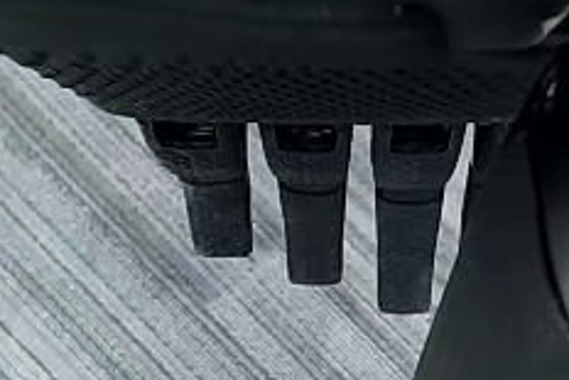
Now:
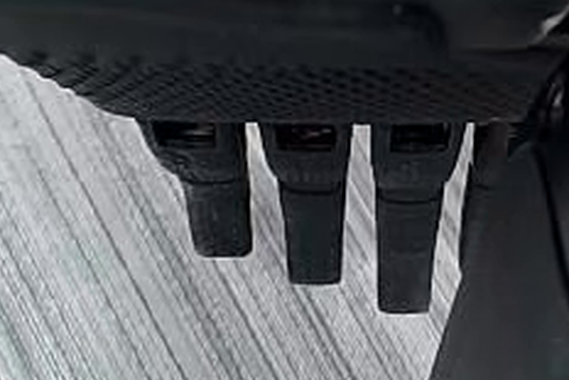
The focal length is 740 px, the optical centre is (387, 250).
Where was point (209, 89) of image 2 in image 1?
on the gripper
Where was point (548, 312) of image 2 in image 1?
on the gripper
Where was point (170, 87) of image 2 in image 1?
on the gripper
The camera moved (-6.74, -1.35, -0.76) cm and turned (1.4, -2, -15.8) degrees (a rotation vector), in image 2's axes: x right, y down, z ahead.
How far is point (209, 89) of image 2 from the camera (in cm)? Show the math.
Same point in image 1: it moves with the camera, so can't triangulate
Estimated depth: about 7.8 cm
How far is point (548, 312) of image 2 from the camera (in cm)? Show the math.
Same point in image 1: it moves with the camera, so can't triangulate
Estimated depth: about 5.9 cm
